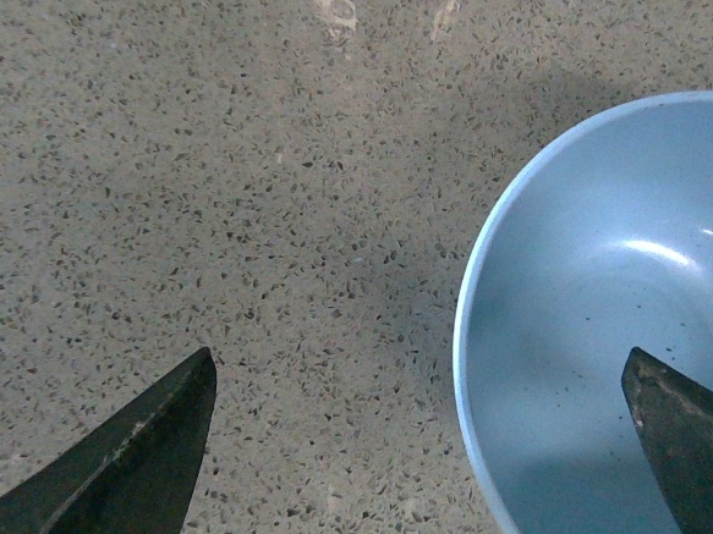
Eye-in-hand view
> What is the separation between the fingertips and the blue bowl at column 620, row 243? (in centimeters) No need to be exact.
10 centimetres
